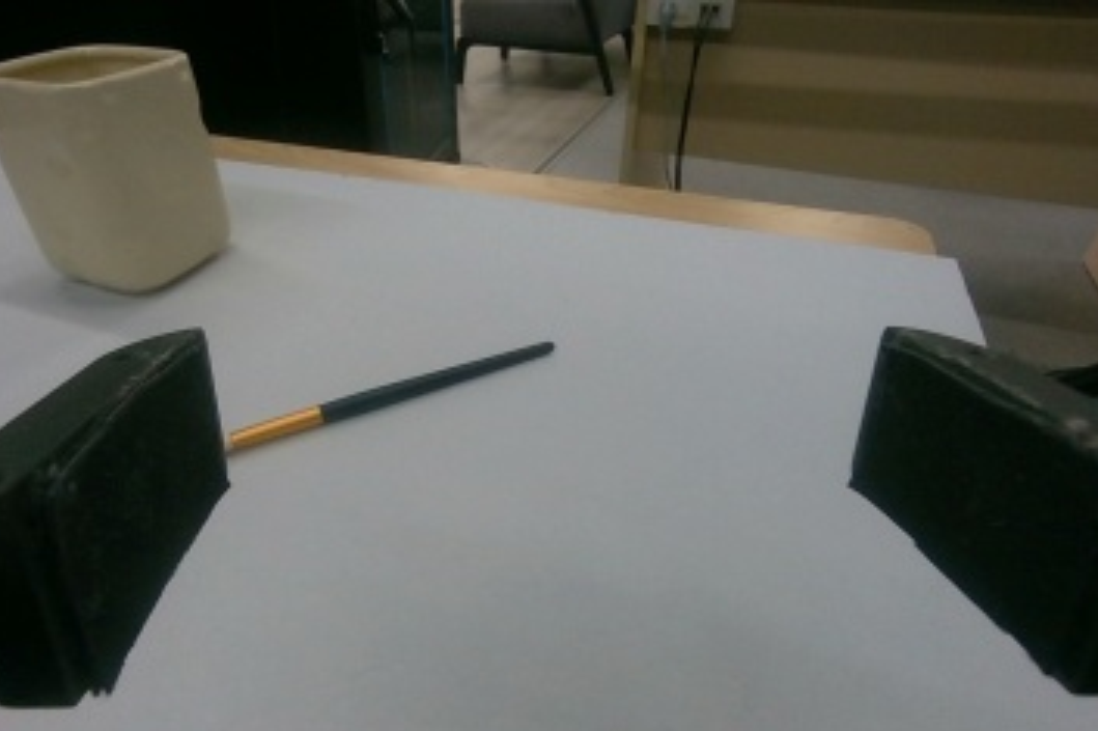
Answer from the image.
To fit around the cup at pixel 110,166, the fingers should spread 97 millimeters.
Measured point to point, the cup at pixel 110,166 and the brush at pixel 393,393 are 178 millimeters apart.
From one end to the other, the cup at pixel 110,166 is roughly 138 millimeters.
